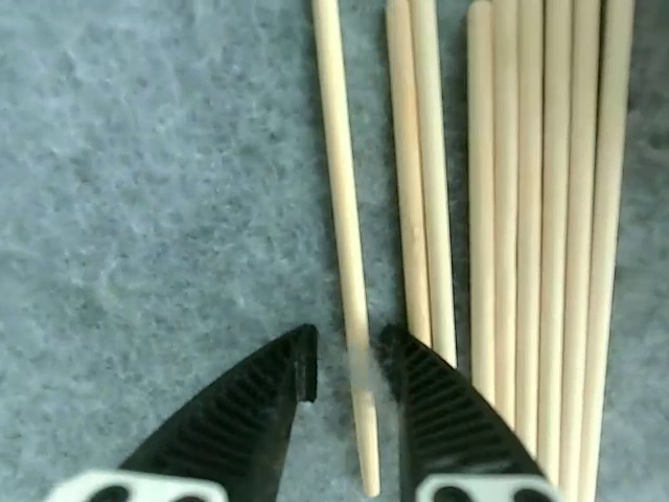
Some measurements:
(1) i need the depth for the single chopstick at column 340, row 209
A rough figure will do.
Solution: The single chopstick at column 340, row 209 sits about 4 in away.
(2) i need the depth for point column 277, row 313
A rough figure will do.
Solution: Point column 277, row 313 sits about 5 in away.
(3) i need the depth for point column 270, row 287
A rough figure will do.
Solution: Point column 270, row 287 sits about 5 in away.
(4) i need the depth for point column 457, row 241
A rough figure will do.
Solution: Point column 457, row 241 sits about 5 in away.
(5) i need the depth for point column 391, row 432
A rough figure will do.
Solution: Point column 391, row 432 sits about 5 in away.
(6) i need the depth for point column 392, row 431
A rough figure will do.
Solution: Point column 392, row 431 sits about 5 in away.
